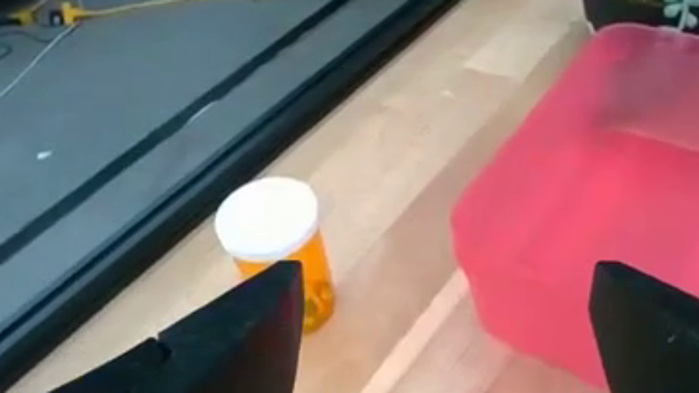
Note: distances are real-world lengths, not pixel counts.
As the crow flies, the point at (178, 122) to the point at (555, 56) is 5 feet.
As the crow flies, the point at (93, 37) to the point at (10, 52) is 1 foot.
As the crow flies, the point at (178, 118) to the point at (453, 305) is 5 feet.
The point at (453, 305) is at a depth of 1 foot.
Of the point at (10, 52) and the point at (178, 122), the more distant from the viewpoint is the point at (10, 52).
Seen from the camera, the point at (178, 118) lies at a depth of 6 feet.
